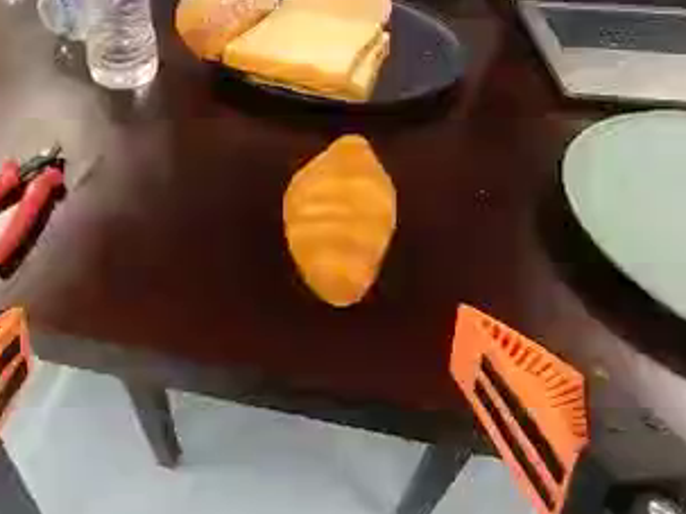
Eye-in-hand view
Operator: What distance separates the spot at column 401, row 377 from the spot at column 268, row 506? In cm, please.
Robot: 69.8
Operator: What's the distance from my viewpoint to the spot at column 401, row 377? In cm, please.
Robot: 27.9
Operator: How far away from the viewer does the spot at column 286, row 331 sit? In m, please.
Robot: 0.287
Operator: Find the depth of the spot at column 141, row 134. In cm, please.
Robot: 39.4
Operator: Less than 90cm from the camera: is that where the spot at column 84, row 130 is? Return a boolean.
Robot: true
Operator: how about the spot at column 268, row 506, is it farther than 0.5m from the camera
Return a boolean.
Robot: true
